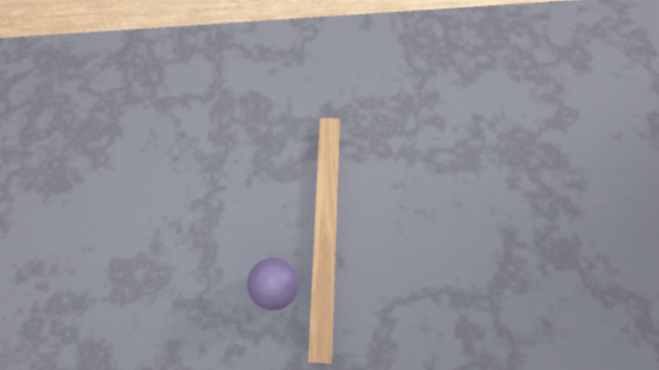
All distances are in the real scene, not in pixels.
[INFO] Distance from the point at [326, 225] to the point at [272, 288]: 76 mm
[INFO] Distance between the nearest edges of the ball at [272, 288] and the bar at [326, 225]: 13 mm
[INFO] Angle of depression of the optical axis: 69 deg
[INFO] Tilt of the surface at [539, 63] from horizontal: 0 deg
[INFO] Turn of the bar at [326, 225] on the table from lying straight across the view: 88 deg
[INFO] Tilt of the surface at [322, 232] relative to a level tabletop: 0 deg
